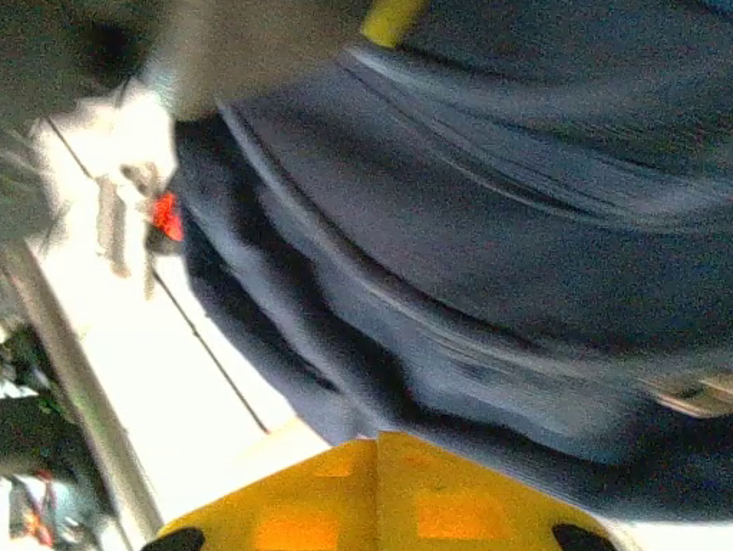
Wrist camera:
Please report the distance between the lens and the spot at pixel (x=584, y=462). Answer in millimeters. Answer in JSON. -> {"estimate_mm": 204}
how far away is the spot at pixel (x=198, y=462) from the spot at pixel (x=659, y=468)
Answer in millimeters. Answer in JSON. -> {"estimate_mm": 270}
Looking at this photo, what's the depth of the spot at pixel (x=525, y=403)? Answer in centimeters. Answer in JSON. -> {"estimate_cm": 20.0}
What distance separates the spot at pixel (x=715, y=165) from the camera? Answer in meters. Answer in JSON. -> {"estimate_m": 0.150}
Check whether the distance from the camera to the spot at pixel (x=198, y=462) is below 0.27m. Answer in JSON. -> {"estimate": false}
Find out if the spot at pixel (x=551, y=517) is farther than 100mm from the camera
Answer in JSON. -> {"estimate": false}
